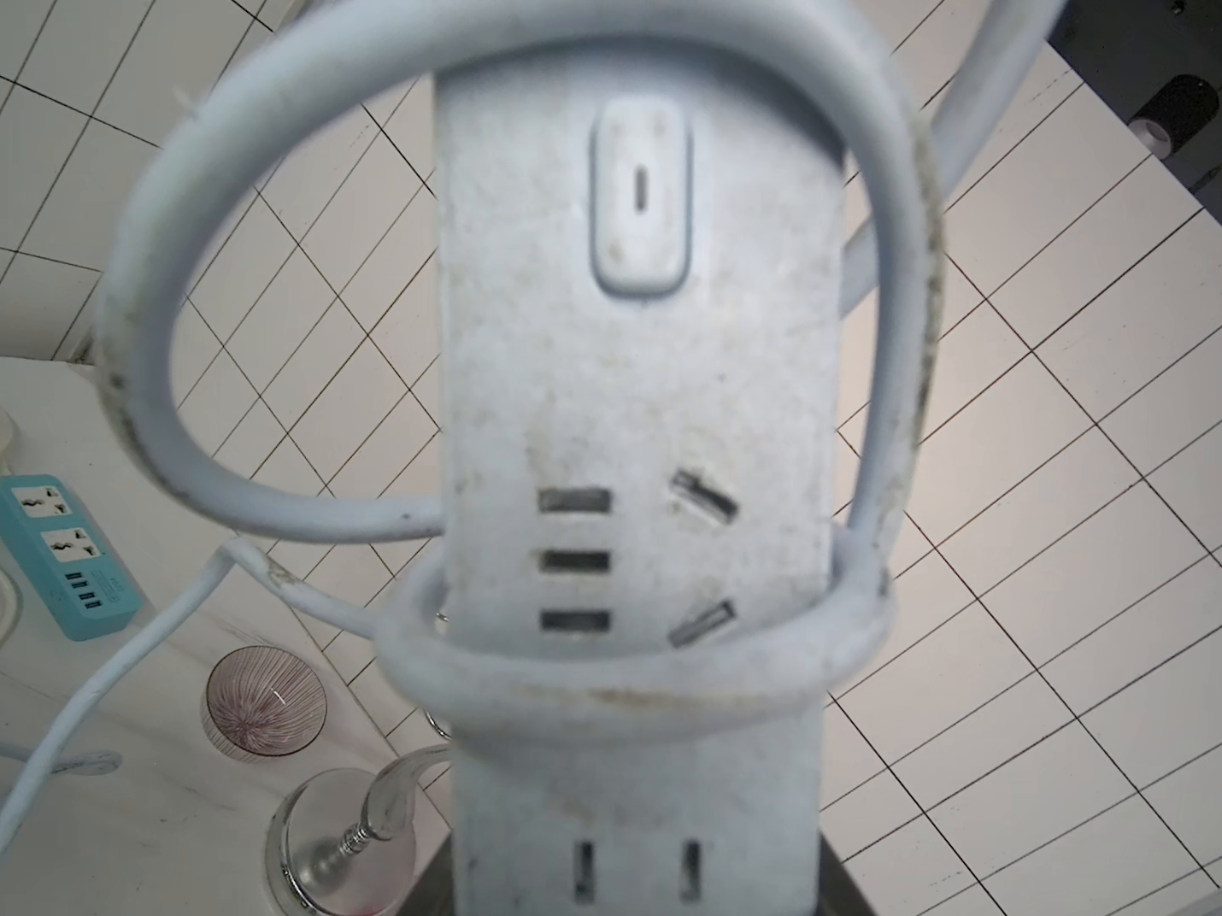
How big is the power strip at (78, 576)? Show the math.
Real size ≈ 16.6 cm
Opposite edges: (13, 476), (115, 631)
Apparent size = √((115 − 13)² + (631 − 476)²) = 186 px
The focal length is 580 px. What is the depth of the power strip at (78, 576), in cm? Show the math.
Distance = focal length × real size ÷ apparent size = 580 × 16.6 ÷ 186 = 51.8 cm
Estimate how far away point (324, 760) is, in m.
0.624
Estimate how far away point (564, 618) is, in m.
0.068
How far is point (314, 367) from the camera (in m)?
0.683
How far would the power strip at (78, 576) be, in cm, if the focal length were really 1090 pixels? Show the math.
Distance = focal length × real size ÷ apparent size = 1090 × 16.6 ÷ 186 = 97.3 cm
